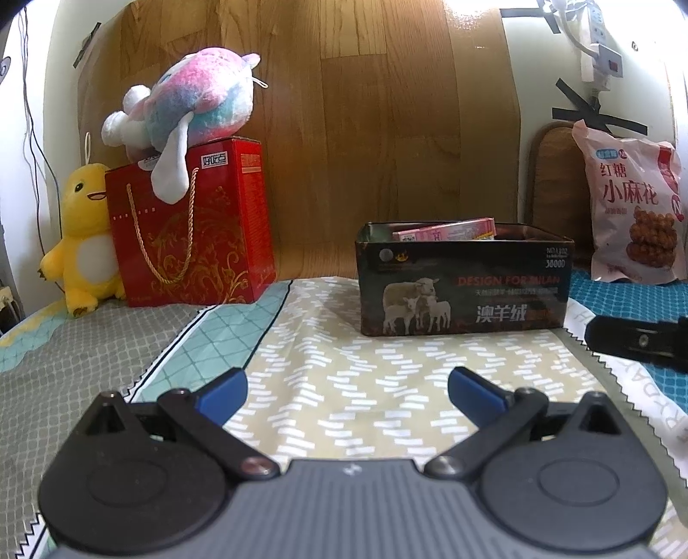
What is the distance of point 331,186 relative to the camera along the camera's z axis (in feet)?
1.407

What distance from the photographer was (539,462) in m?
0.052

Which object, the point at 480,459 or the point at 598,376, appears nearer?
the point at 480,459

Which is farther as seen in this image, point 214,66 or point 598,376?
point 214,66

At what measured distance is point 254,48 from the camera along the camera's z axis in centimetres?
35.7

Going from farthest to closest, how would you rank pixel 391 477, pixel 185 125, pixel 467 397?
pixel 185 125 > pixel 467 397 > pixel 391 477

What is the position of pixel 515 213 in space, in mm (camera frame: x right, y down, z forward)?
(234, -116, 407)

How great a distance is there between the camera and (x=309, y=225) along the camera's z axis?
0.451 meters

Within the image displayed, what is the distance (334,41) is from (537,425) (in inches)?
18.83

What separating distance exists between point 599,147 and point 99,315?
72.8 cm

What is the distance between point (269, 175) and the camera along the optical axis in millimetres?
436

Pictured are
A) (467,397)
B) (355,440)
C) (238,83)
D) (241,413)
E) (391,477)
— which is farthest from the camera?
(238,83)

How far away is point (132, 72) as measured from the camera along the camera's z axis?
14.55 inches

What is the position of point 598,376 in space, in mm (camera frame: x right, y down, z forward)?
(183, 62, 180)

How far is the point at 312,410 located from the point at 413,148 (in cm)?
34.9

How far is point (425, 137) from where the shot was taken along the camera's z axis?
14.89 inches

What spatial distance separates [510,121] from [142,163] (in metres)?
0.483

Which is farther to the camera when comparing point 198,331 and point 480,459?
point 198,331

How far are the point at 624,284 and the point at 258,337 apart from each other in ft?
1.455

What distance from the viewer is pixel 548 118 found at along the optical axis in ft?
1.133

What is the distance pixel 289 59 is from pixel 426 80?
0.197m

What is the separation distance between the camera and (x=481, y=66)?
318 mm

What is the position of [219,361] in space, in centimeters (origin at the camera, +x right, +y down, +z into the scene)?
(-10.8, 5.5, 24.2)
